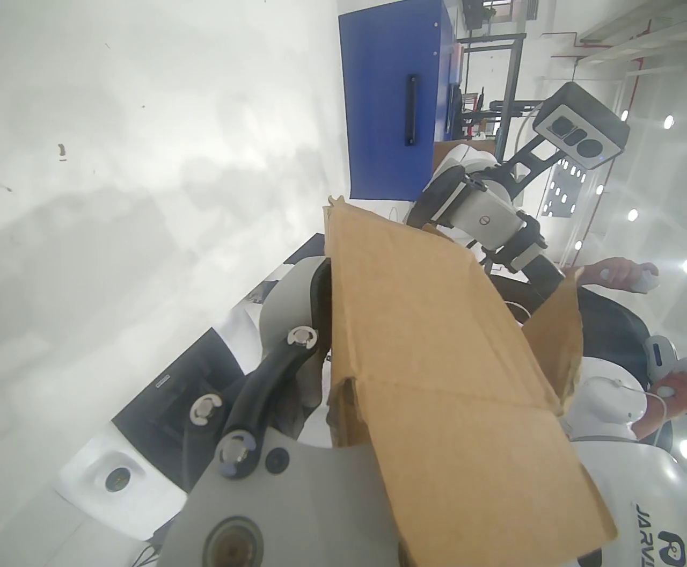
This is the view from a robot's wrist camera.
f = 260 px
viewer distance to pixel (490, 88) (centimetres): 414.2
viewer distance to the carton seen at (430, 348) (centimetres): 7.0
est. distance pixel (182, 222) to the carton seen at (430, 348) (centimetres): 27.6
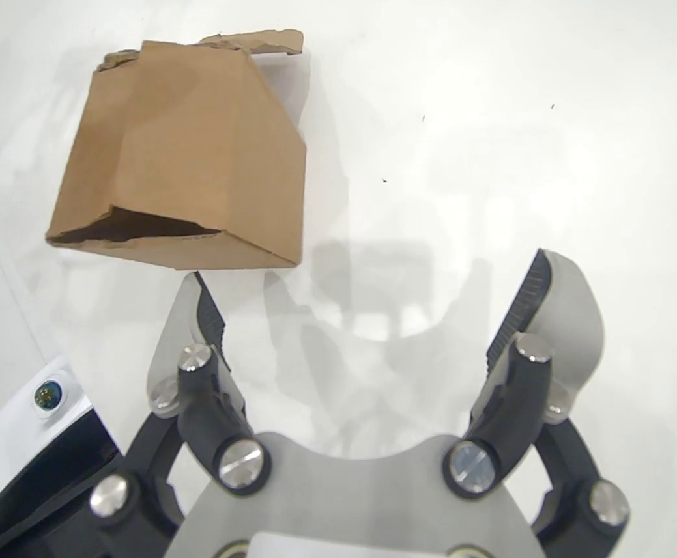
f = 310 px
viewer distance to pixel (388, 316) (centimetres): 17.3
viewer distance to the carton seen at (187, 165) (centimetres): 10.4
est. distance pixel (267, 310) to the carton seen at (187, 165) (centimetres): 9.9
